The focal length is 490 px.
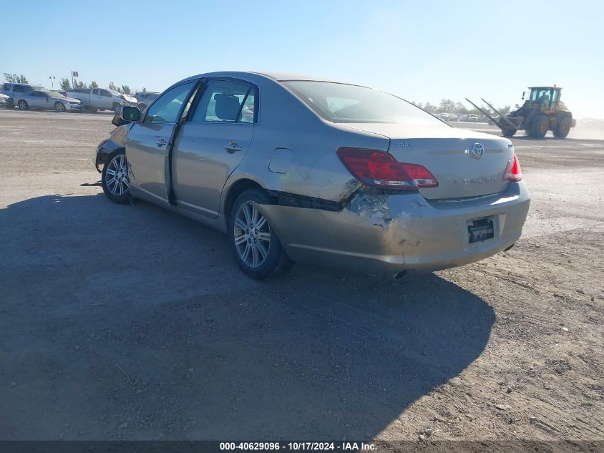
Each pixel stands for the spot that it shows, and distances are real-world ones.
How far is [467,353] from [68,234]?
3989mm

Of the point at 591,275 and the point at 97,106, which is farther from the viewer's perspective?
the point at 97,106

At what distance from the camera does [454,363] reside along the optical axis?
300cm

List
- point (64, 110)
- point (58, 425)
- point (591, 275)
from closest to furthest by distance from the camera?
point (58, 425) → point (591, 275) → point (64, 110)

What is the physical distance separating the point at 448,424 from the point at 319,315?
1.29m

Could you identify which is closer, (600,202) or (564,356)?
(564,356)

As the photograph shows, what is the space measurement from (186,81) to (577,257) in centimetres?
451

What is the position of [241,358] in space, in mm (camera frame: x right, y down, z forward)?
(-358, 780, 2912)

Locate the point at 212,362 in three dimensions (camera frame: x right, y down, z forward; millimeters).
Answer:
(-516, 788, 2847)

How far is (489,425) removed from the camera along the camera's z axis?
244 centimetres

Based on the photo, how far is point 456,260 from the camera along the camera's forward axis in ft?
11.2

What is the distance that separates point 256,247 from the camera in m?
4.05

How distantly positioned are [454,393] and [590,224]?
5.10m

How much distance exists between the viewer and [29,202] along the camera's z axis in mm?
6134

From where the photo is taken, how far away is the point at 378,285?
4.10m

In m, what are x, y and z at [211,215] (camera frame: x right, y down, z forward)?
(-0.84, -0.11, 4.56)

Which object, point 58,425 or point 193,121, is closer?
point 58,425

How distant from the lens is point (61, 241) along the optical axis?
4776 mm

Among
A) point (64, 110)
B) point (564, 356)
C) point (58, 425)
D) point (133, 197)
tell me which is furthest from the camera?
point (64, 110)

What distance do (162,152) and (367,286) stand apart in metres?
2.60

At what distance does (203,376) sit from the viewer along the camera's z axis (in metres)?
2.71

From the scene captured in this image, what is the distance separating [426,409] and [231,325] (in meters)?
1.38

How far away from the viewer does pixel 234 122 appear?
432cm
